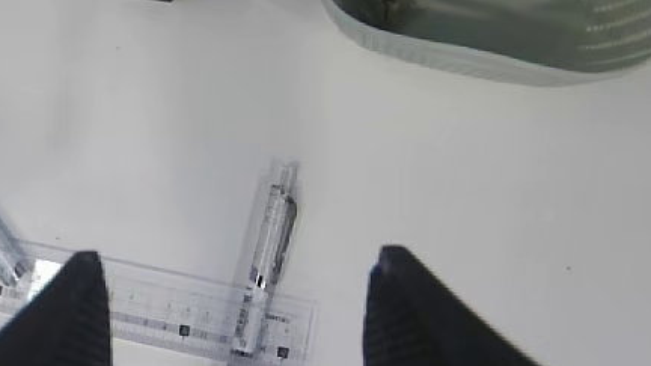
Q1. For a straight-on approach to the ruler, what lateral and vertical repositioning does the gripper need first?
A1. 1.2 inches to the left and 6.8 inches down

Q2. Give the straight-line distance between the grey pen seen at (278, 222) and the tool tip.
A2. 10.1 inches

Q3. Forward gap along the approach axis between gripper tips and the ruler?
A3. 8.0 inches

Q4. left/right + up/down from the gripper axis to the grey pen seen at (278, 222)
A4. 1.0 inches to the right and 5.2 inches down

